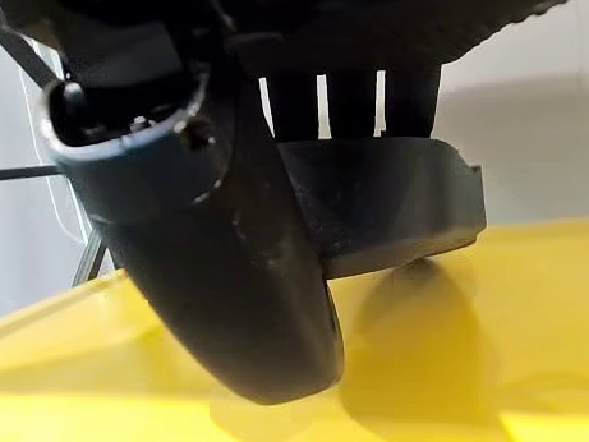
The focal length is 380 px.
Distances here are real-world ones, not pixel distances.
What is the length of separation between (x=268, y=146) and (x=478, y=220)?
4.72 inches

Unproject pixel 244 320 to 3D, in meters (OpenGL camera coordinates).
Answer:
(-0.008, -0.017, -0.066)

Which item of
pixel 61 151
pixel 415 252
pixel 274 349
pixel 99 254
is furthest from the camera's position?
pixel 99 254

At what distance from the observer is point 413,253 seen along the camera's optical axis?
0.116 meters

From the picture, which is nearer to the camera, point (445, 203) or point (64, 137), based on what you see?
point (64, 137)

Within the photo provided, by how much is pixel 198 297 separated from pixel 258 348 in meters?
0.016

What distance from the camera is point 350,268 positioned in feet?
0.334

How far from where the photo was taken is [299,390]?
0.081 metres

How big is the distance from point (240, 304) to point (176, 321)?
0.011 metres

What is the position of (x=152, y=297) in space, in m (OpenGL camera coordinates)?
(-0.023, -0.012, -0.063)

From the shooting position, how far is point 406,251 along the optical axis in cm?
11.3

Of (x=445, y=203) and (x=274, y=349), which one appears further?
(x=445, y=203)

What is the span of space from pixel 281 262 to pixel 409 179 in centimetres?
6.5

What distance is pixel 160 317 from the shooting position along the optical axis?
67 mm

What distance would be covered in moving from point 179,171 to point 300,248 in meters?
0.027

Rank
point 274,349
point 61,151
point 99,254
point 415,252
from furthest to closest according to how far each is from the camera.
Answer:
point 99,254 → point 415,252 → point 274,349 → point 61,151

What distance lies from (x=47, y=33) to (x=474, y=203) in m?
0.142

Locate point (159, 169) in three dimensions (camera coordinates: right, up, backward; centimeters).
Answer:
(-1.7, 0.7, -5.0)

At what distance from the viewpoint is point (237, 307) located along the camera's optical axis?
6.4 centimetres

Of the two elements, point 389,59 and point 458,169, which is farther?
point 458,169

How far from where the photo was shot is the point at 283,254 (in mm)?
64

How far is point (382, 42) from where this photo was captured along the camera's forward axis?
0.198ft

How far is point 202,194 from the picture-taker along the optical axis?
0.173ft
